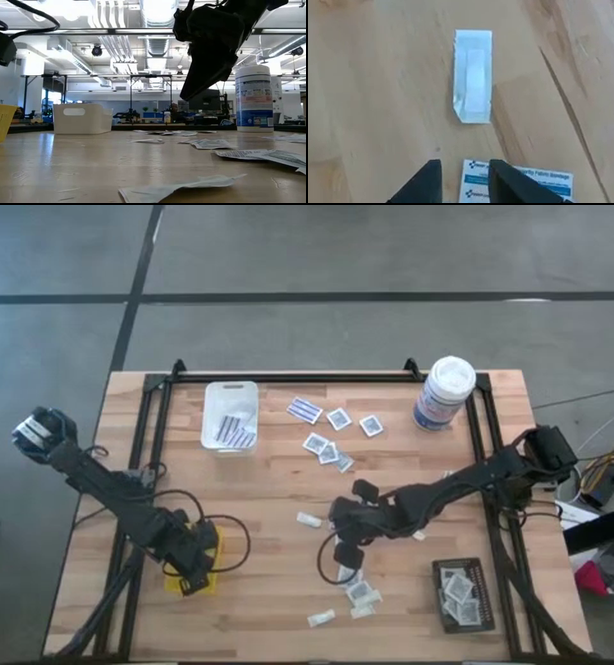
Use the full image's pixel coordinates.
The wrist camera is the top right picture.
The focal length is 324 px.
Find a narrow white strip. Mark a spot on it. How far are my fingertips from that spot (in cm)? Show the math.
Where the fingertips would meet: pixel (472, 178), depth ≈ 10.9 cm
Narrow white strip: pixel (472, 75), depth ≈ 18.8 cm
Ahead = object depth - fingertip depth = 18.8 - 10.9 = 7.9 cm
Right of the fingertips ≈ 0.7 cm
Down from the fingertips ≈ -4.6 cm
Distance = √(ahead² + right² + down²) = √(7.9² + 0.7² + (-4.6)²) = 9.2 cm
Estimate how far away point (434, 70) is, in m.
0.192
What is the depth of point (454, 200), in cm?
17.3
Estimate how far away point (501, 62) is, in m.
0.193
